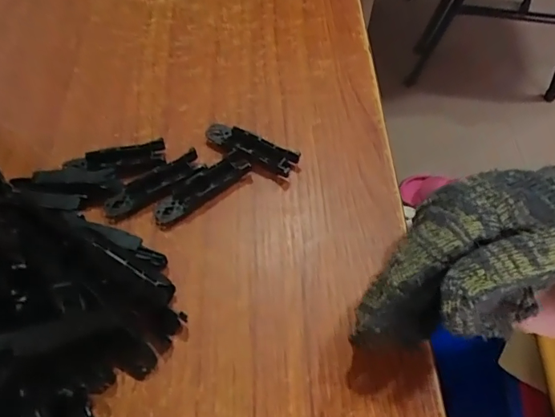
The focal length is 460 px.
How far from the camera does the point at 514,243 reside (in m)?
0.21

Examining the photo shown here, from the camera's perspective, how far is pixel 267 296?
10.21 inches

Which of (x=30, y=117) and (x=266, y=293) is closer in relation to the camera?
(x=266, y=293)

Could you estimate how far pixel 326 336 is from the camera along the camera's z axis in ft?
0.81

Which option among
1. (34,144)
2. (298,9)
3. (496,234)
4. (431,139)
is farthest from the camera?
(431,139)

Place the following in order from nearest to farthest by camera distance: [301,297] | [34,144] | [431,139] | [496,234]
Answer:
[496,234] → [301,297] → [34,144] → [431,139]

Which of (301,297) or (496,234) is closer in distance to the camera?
(496,234)

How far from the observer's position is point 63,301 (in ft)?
0.73

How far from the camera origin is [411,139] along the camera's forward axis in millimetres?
1128

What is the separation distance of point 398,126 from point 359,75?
31.17 inches

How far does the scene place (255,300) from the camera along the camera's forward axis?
0.846 feet

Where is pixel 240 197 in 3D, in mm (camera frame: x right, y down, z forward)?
(-23, -7, 290)

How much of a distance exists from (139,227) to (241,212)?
63 millimetres

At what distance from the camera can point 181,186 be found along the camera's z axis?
0.939 ft

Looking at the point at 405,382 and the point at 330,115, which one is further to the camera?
the point at 330,115

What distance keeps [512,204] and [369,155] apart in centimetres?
11.0

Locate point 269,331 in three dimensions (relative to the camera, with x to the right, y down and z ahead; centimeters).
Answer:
(-0.5, 6.7, 24.9)

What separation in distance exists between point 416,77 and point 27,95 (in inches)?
41.32

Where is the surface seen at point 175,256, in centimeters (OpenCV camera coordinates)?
(-6.0, 2.8, 27.1)

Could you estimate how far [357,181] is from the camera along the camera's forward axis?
11.76 inches

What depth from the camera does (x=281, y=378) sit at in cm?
23.6

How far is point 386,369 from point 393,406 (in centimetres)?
1.7

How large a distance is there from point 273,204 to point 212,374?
105 millimetres
